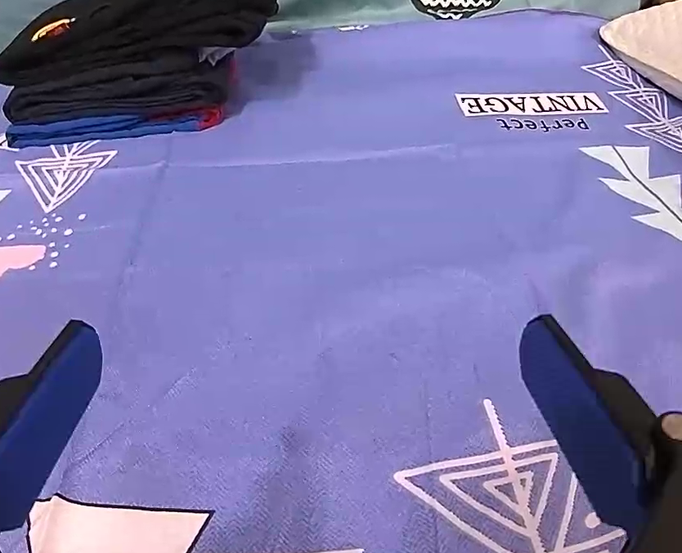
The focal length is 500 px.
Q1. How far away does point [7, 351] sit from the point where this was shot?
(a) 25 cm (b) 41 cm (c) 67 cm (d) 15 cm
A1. (a)

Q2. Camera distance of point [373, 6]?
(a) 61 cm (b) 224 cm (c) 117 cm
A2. (a)

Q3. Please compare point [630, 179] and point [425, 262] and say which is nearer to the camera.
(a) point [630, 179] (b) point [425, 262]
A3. (b)

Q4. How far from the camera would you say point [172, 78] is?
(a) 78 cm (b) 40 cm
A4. (b)

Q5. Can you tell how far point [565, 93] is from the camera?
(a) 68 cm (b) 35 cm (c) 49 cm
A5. (c)

